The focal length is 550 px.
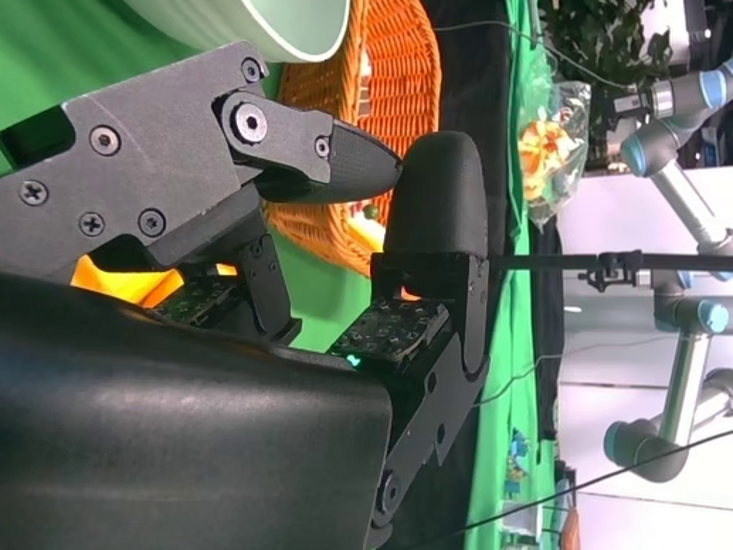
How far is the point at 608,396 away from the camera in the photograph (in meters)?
1.722

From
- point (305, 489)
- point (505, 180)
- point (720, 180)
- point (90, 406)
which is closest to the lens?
point (90, 406)

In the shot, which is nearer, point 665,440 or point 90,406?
point 90,406

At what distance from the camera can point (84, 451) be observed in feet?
0.217

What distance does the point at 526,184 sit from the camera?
1.005 metres

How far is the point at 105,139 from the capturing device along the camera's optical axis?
8.9 centimetres

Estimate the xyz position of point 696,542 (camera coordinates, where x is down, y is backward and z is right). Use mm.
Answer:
(801, -1596, 988)

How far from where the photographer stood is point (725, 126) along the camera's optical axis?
4324 mm

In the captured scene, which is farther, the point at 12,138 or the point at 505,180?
the point at 505,180

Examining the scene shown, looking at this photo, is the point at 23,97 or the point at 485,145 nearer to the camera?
the point at 23,97

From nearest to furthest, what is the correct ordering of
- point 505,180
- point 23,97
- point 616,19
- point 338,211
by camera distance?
point 23,97, point 338,211, point 505,180, point 616,19

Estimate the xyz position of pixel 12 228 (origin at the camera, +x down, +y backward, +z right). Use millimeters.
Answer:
(-6, -79, -49)

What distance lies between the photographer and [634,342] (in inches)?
63.17

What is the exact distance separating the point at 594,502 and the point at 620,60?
3275mm

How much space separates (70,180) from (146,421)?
39mm

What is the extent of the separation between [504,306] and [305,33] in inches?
25.43

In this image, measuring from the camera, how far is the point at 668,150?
1.370 meters

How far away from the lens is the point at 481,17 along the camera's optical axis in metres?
1.020

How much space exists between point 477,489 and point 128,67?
28.38 inches

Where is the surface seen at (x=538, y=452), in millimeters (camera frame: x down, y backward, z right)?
(382, -1171, 369)

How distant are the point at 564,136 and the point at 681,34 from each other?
13.047 feet

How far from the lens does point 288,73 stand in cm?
43.8

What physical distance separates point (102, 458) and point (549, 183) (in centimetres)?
102.9
